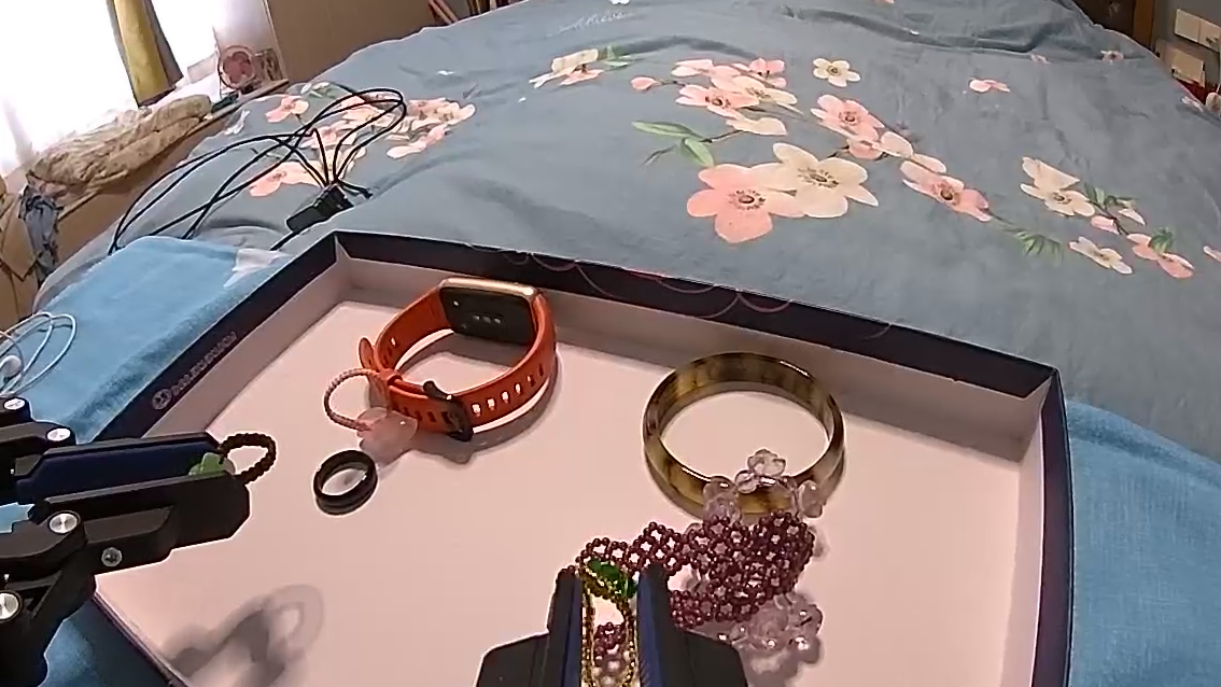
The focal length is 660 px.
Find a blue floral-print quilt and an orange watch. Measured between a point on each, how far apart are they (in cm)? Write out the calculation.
Blue floral-print quilt: pixel (884, 132), depth ≈ 58.7 cm
Orange watch: pixel (502, 312), depth ≈ 23.8 cm
Gap in the image plane ≈ 41.6 cm
Depth gap = 58.7 - 23.8 = 34.9 cm
Total distance = sqrt(gap in the image plane^2 + depth gap^2) = sqrt(41.6^2 + 34.9^2) = 54.3 cm
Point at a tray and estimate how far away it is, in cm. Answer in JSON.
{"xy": [317, 628], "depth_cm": 17.0}
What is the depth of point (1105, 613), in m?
0.141
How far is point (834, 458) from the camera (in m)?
0.186
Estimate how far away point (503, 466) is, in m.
0.207
